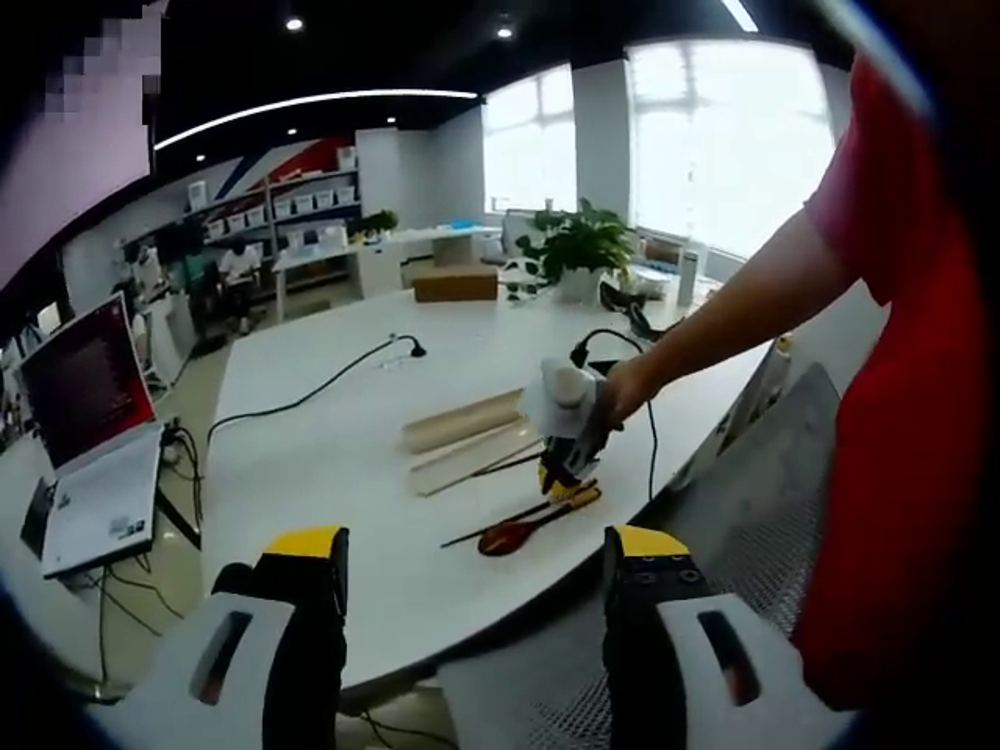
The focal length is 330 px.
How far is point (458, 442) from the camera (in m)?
0.52
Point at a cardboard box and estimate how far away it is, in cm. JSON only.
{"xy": [453, 282], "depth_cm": 112.8}
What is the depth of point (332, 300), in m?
3.73
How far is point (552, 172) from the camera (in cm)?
325.7
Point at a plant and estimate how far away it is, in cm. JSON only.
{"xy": [588, 238], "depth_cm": 101.9}
